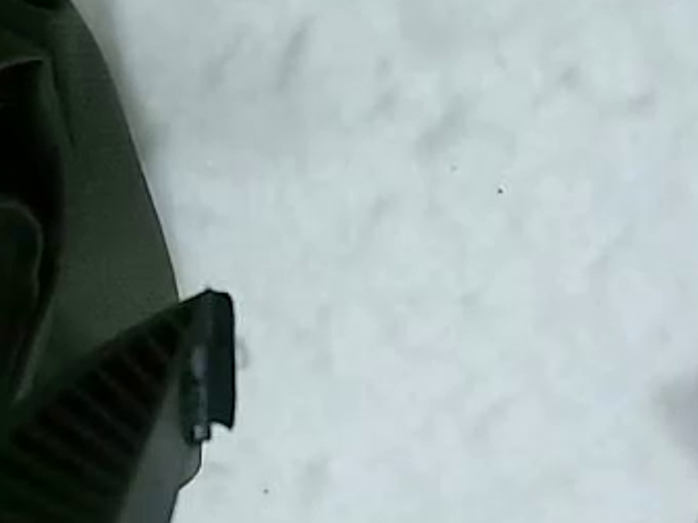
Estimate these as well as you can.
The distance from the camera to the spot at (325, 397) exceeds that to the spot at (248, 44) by 2 inches.
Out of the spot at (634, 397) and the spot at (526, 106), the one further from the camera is the spot at (634, 397).
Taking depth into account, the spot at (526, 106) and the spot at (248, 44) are 2 inches apart.
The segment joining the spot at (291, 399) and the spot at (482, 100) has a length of 3 inches.
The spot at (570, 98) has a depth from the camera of 7 inches.
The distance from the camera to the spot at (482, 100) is 7 inches.
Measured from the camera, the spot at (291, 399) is 9 inches away.
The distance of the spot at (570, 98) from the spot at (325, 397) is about 4 inches.
